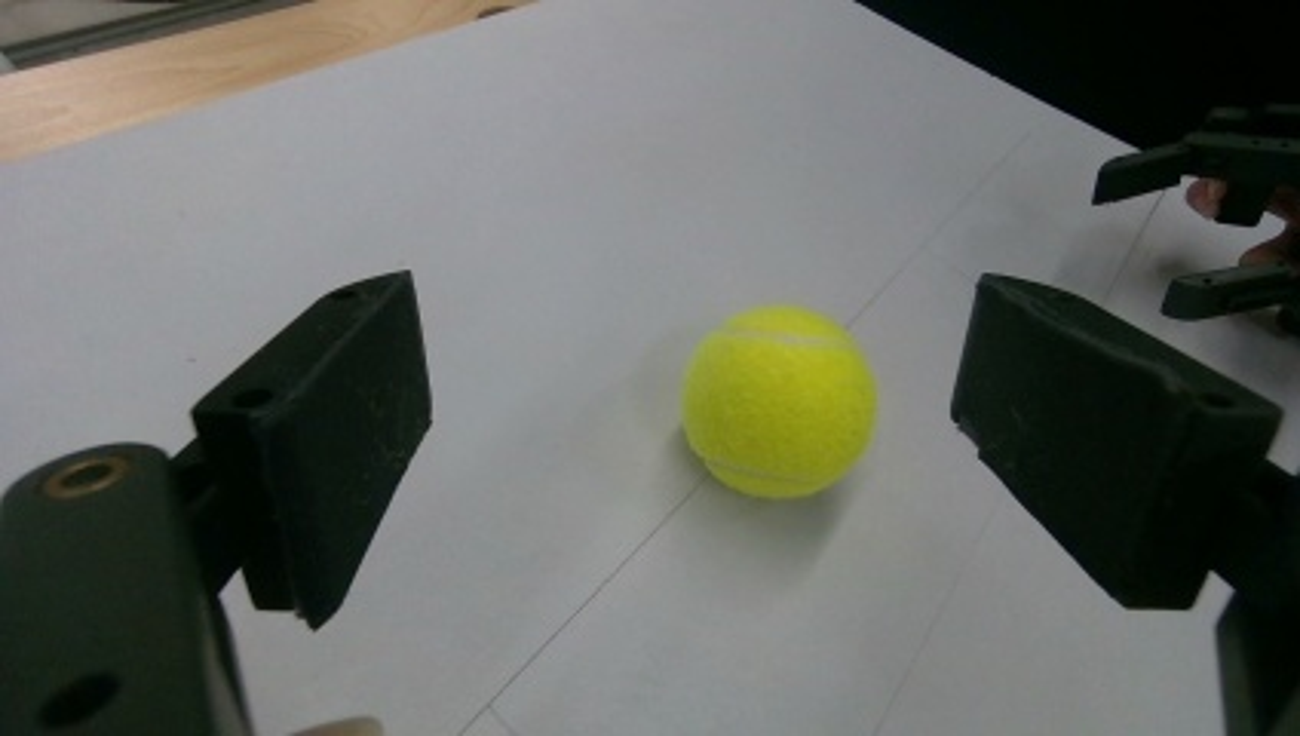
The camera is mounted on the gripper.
Along the viewing direction, how far away is the ball seen at x=783, y=403?
Answer:
Estimated at 204 mm.
Would the ball seen at x=783, y=403 make it through a 100 mm-wide passage? Return a boolean.
Answer:
true
